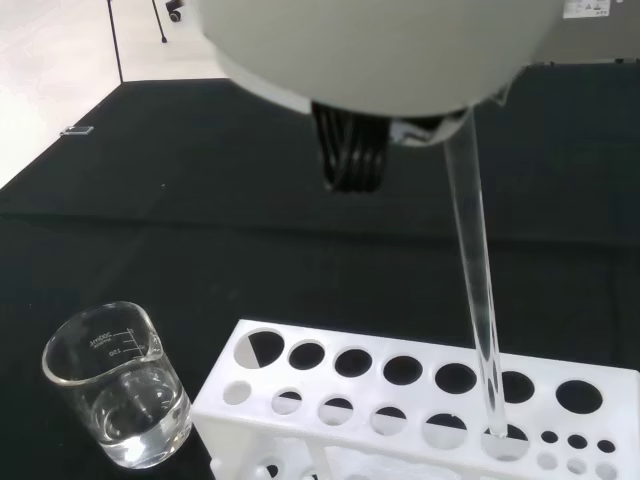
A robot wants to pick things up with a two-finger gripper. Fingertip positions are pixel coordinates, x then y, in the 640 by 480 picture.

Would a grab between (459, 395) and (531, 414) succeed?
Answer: Yes

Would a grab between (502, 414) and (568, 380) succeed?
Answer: No

